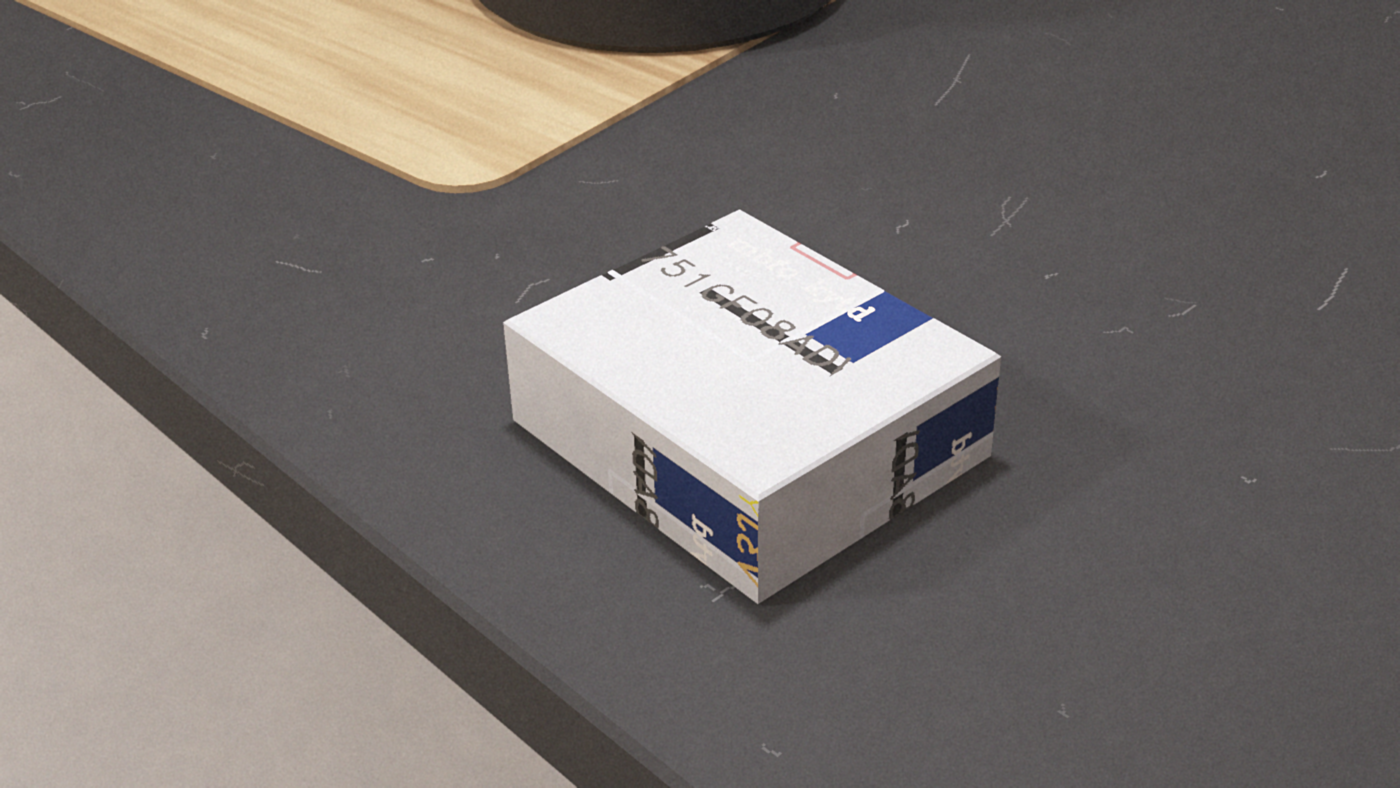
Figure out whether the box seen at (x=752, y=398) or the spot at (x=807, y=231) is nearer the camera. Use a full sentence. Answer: Comparing the spot at (x=807, y=231) and the box seen at (x=752, y=398), the smaller distance from the camera belongs to the box seen at (x=752, y=398).
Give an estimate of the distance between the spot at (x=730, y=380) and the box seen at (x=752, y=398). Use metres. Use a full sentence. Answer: The spot at (x=730, y=380) and the box seen at (x=752, y=398) sit about 0.008 m from each other.
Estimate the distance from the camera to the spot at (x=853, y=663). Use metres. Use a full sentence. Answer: The depth at the spot at (x=853, y=663) is 0.343 m.
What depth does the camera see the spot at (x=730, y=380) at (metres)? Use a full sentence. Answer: From the lens, the spot at (x=730, y=380) is about 0.369 m away.
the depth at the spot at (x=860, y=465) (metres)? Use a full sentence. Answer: The spot at (x=860, y=465) sits 0.358 m from the camera.
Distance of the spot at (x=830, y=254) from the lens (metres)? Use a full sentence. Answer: In this image, the depth of the spot at (x=830, y=254) is roughly 0.461 m.
